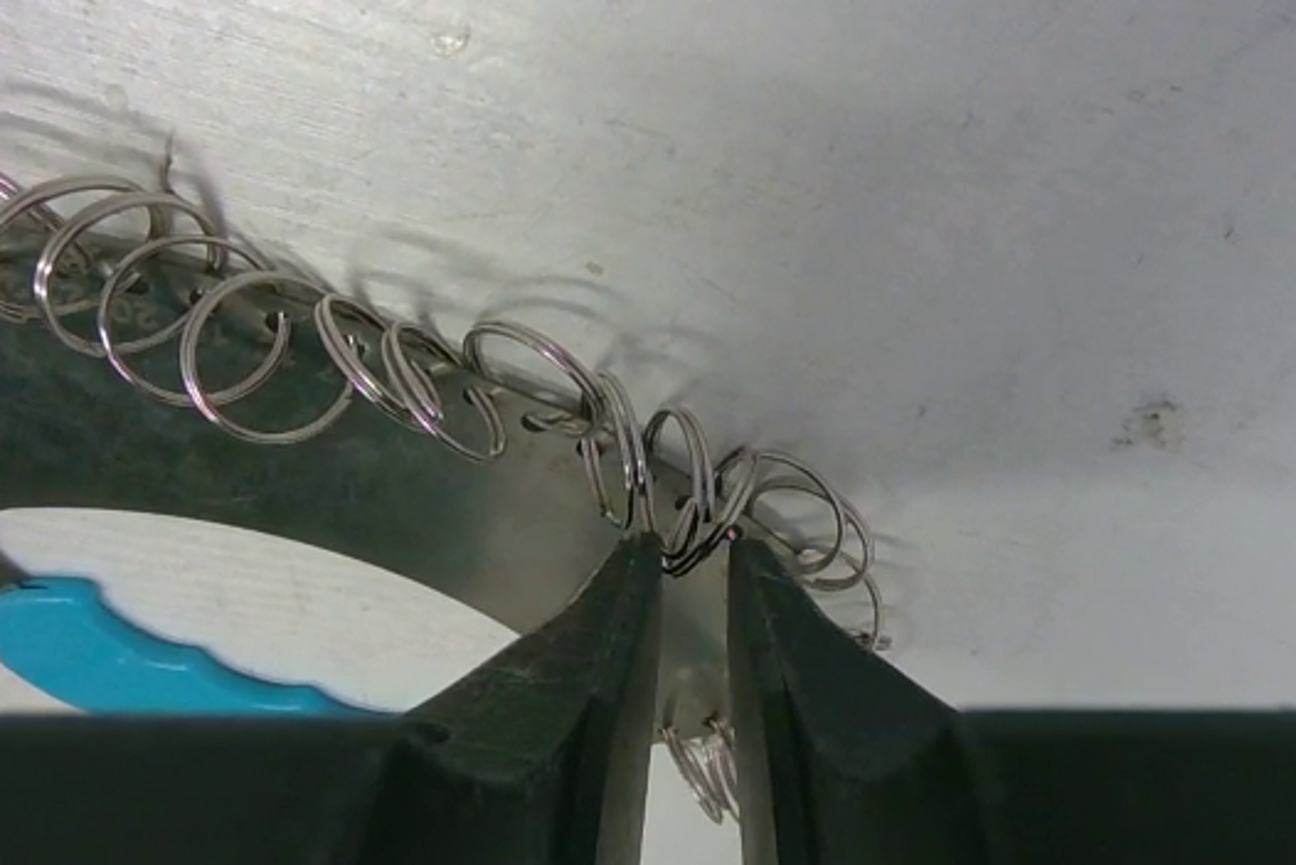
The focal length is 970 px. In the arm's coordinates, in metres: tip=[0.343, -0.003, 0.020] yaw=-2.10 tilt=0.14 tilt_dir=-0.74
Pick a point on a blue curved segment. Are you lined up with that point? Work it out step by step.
Blue curved segment: at (52, 629)
Spot straight below the gripper: (691, 496)
Error right in the picture ~ -0.118 m
Error up in the picture ~ -0.033 m
Picture right, in the arm's axes = (cos(yaw), sin(yaw)) = (cos(-2.10), sin(-2.10)) = (-0.505, -0.863)
Picture up, in the arm's axes = (-sin(yaw), cos(yaw)) = (0.863, -0.505)
Move = error right * picture right + error up * picture up = -0.118 * (-0.505, -0.863) + (-0.033) * (0.863, -0.505) = (0.031, 0.118) m
Target = tip + move = (0.343, -0.003) + (0.031, 0.118) = (0.374, 0.115) m
Distance to move = sqrt(0.031**2 + 0.118**2) = 0.122 m
Lined up (within 0.02 m)? 0.122 >= 0.02, so no
